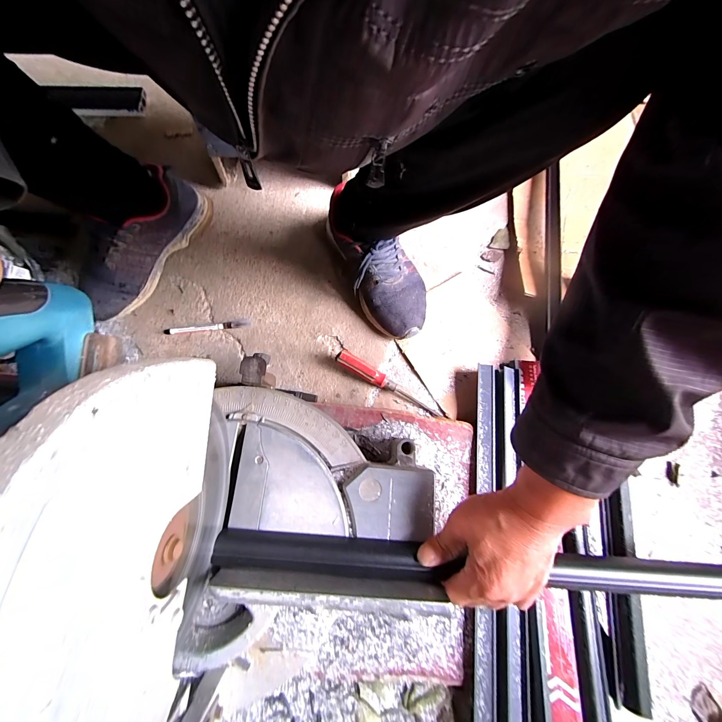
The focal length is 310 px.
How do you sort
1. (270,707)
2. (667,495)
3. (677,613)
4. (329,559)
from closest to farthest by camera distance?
(329,559) < (270,707) < (677,613) < (667,495)

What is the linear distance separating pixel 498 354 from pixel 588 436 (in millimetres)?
307

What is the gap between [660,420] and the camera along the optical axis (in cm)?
19.8

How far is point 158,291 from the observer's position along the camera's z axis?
1.776ft

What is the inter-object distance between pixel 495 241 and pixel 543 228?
0.090m

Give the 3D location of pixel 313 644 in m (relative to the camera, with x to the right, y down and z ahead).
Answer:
(-0.048, 0.290, 0.313)

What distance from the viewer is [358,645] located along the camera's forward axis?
1.227 ft

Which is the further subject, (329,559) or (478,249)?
(478,249)

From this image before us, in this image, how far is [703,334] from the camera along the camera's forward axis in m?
0.176

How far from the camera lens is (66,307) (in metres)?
0.215

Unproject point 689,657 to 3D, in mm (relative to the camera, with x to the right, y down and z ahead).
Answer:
(422, 381, 393)

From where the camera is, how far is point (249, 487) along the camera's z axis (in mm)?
355

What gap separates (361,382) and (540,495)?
0.294 metres

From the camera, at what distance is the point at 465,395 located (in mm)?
491

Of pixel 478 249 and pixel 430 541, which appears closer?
pixel 430 541

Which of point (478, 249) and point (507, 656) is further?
point (478, 249)

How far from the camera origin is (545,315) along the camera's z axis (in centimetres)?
49.3

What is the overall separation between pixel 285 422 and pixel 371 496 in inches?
5.57

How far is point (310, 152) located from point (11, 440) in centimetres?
18.3

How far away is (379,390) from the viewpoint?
1.639ft

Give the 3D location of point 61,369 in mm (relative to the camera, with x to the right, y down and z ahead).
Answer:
(-212, 6, 217)

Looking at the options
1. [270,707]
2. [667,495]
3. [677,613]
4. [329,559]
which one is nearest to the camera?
[329,559]

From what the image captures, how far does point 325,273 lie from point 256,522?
410 mm
